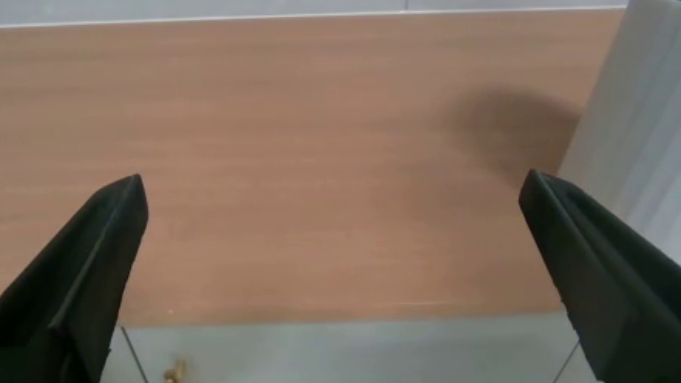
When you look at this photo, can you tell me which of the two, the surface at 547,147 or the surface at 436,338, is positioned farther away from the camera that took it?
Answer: surface at 547,147
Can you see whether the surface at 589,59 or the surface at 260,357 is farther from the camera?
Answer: surface at 589,59
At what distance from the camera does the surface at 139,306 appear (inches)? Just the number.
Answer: 14.6
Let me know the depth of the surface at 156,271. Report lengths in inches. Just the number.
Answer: 15.7
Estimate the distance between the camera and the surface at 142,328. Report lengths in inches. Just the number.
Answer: 14.8
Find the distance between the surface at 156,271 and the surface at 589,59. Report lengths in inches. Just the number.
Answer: 26.1
